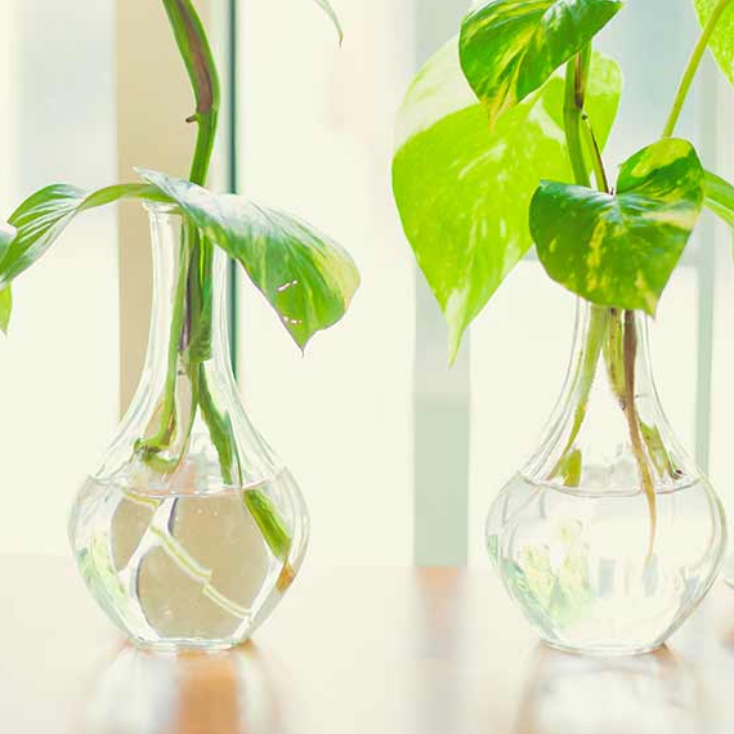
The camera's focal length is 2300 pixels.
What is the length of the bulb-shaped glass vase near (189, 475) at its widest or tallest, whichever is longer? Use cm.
16.0 cm
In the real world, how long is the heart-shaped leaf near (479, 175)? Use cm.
12.4 cm
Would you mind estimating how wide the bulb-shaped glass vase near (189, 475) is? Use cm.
7.5 cm
